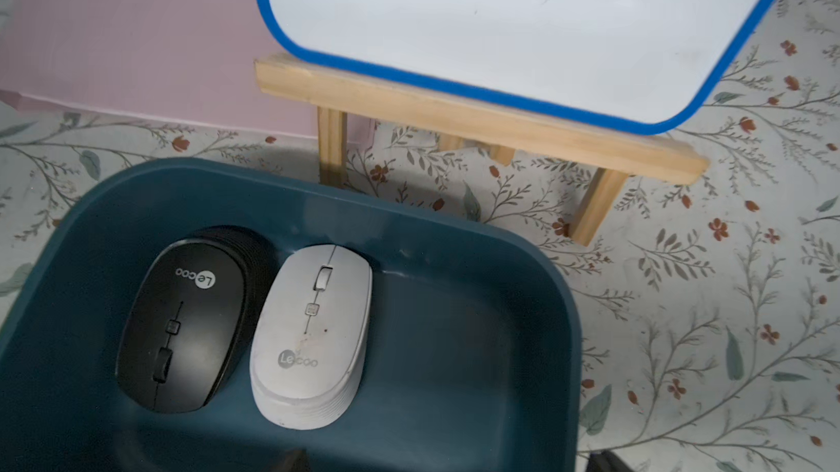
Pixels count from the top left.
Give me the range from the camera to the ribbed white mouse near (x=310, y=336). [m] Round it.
0.19 meters.

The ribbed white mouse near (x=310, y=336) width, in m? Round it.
0.06 meters.

